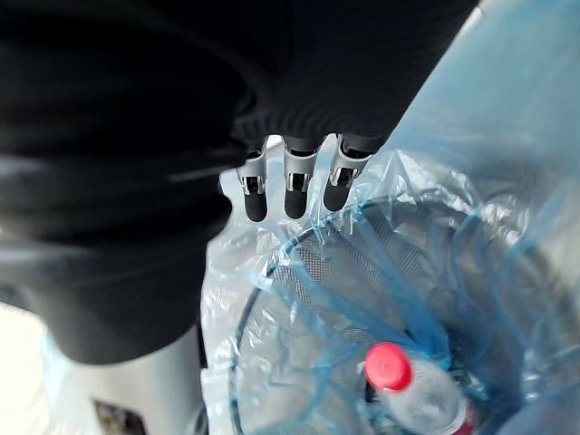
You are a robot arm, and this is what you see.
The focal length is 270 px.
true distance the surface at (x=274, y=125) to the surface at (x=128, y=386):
74 mm
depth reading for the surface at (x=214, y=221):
63 mm
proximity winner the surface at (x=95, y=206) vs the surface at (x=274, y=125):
The surface at (x=95, y=206)
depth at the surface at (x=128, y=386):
65 mm
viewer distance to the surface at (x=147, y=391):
67 mm
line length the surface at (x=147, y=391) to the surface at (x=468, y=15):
108 mm
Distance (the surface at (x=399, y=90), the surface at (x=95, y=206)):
72 mm
